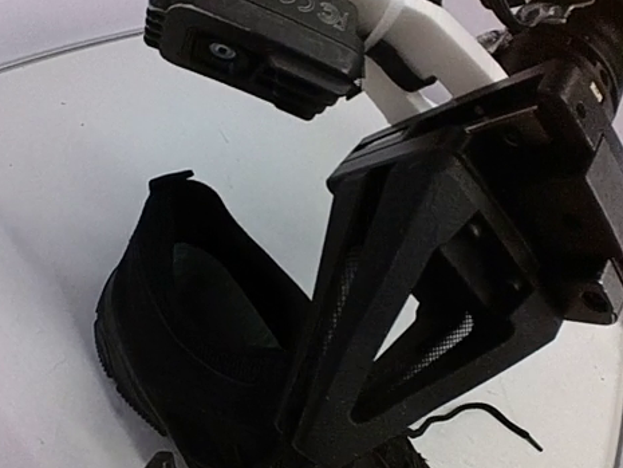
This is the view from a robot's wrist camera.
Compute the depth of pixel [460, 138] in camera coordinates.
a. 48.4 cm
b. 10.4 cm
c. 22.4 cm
b
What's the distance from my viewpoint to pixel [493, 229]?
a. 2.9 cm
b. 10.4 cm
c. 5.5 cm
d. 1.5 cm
b
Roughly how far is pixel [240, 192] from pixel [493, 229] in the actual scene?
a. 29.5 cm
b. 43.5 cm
a
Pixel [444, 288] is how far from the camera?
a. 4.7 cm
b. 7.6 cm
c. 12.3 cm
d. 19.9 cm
c
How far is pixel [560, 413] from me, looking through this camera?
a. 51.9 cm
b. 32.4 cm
b
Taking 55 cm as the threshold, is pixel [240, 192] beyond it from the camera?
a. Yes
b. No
b
